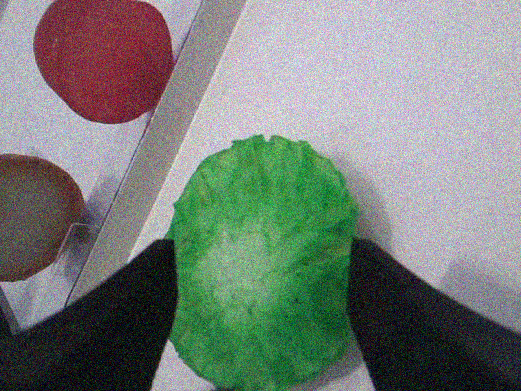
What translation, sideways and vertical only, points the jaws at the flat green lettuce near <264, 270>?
right by 0 cm and down by 4 cm
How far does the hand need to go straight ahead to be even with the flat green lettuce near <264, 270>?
5 cm
